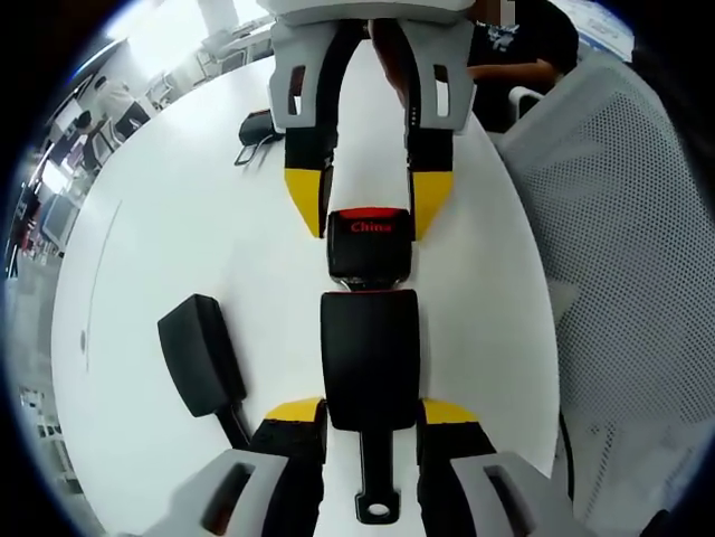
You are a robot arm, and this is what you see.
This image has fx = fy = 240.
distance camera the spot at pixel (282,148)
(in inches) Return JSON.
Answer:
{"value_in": 7.3}
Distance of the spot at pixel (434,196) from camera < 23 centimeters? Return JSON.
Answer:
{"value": true}
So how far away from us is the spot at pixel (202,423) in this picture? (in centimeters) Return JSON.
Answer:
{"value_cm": 12.1}
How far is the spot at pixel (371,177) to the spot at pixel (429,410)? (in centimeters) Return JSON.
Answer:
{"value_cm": 15.9}
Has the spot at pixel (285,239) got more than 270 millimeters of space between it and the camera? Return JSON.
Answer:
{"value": false}
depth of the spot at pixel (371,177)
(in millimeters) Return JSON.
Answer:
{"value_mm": 168}
